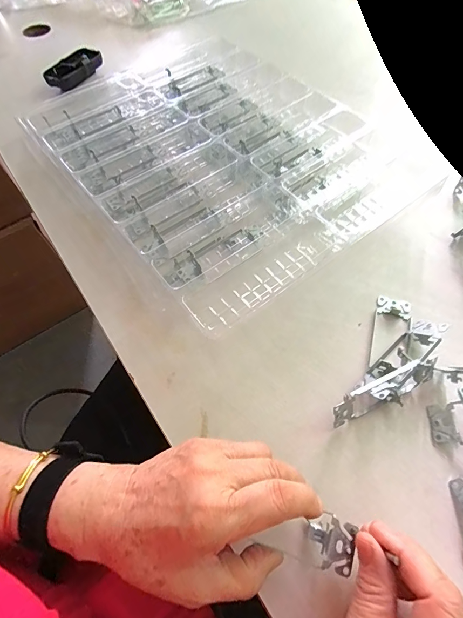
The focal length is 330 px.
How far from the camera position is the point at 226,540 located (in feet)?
0.625

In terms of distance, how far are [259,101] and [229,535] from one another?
1.706 feet

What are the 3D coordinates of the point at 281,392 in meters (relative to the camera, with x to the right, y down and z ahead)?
(0.048, 0.080, 0.319)

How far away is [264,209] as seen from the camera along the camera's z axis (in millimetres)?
380

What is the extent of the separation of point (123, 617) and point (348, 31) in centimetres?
94.2

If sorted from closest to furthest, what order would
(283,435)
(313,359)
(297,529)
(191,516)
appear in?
(191,516) < (297,529) < (283,435) < (313,359)

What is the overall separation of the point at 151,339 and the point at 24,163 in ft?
1.137

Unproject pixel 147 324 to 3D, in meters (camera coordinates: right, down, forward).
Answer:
(-0.091, 0.017, 0.360)

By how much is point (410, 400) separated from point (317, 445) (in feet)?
0.320

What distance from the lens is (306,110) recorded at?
462 millimetres

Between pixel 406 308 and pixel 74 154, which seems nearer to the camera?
pixel 406 308

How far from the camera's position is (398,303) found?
35.9 cm

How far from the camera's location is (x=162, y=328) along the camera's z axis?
0.356m

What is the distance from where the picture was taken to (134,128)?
1.513 ft

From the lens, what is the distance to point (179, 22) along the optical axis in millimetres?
694

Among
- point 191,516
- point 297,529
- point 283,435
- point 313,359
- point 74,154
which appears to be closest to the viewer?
point 191,516

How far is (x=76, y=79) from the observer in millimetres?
582

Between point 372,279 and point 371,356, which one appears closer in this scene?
point 371,356

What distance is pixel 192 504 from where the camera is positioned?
0.195 m

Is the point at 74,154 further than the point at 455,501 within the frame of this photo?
Yes

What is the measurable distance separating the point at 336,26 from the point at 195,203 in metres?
0.567

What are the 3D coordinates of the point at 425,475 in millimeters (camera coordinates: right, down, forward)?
(162, 138, 279)

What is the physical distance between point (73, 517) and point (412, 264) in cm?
39.7
